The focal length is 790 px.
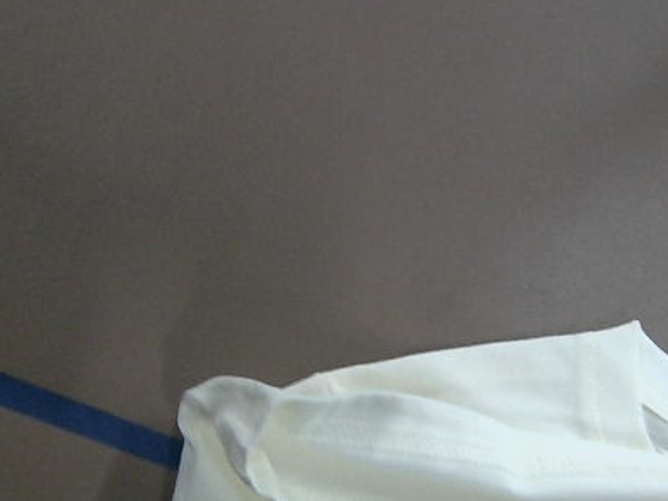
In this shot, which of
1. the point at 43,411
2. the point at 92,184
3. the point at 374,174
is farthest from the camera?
the point at 374,174

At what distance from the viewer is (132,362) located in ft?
0.889

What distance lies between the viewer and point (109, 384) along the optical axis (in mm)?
267

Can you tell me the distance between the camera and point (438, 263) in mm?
304

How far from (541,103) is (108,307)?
193 millimetres

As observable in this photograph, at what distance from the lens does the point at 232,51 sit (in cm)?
31.2

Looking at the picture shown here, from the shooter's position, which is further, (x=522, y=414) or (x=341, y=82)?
(x=341, y=82)

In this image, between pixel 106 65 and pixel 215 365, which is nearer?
pixel 215 365

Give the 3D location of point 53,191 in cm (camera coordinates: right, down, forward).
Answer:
(-9.5, -2.0, 28.3)

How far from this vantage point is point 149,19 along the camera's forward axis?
0.309m

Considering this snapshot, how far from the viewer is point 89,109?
0.294 metres

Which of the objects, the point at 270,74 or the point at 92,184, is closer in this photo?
the point at 92,184

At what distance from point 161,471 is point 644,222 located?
0.717 feet

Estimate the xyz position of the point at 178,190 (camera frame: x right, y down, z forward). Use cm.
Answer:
(-5.5, -2.1, 29.2)

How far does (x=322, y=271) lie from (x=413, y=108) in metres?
0.079

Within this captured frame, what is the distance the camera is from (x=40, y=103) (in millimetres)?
291

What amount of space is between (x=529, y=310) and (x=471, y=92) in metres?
0.094

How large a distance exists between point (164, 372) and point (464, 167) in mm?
140

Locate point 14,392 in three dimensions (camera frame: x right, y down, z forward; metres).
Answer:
(-0.101, 0.046, 0.261)

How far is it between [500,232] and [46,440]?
0.180 m

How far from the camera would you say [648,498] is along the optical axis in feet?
0.940

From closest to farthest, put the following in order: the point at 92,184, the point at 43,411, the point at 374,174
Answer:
the point at 43,411
the point at 92,184
the point at 374,174

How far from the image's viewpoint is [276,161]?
0.303 metres
